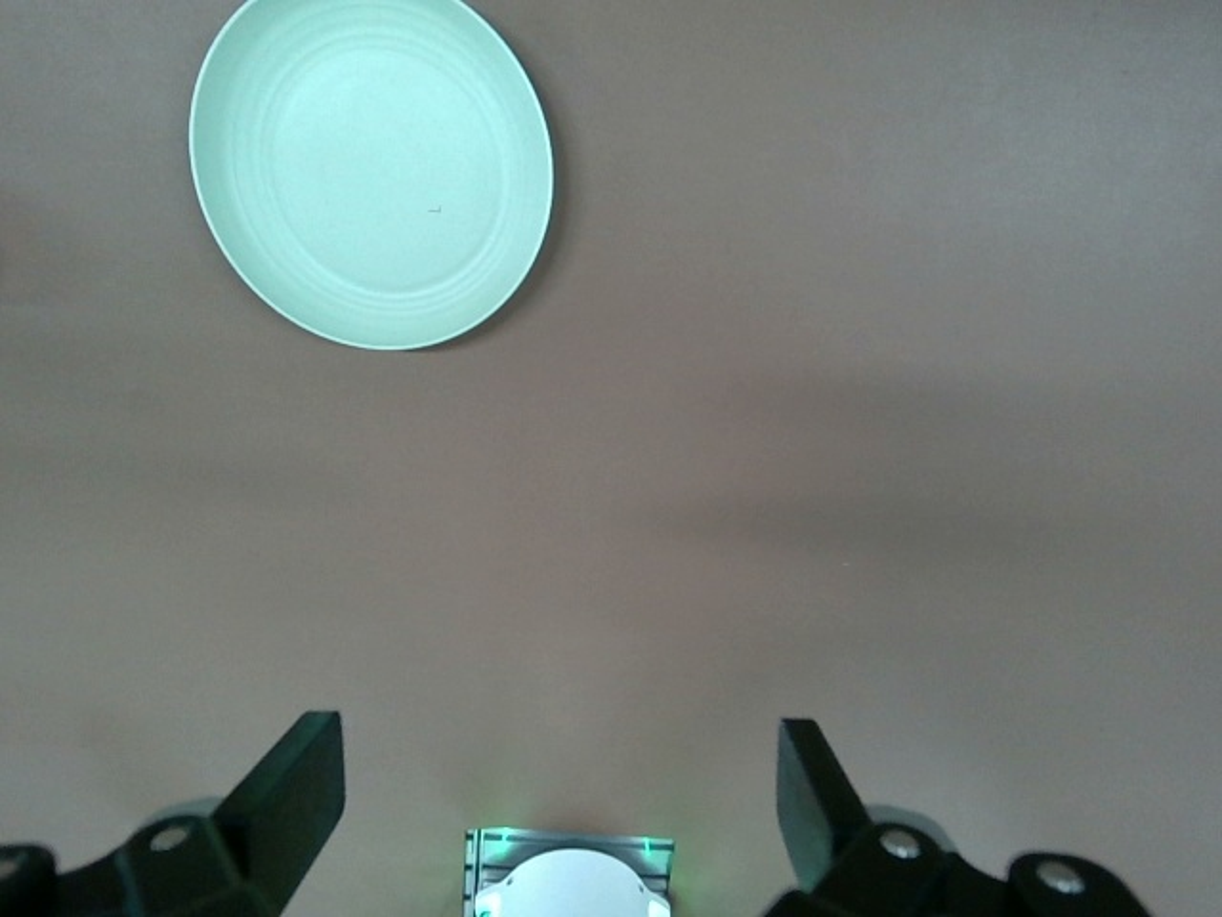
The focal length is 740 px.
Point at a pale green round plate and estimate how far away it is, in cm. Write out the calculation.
Location: (371, 148)
Edges: (193, 174), (552, 174)
Size in the image = 552 - 193 = 359 px
Physical size: about 22.6 cm
Distance = focal length * physical size / size in the image = 740 * 22.6 / 359 = 46.6 cm
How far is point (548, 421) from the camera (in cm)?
54.9
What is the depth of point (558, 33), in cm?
46.1
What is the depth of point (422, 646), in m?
0.614
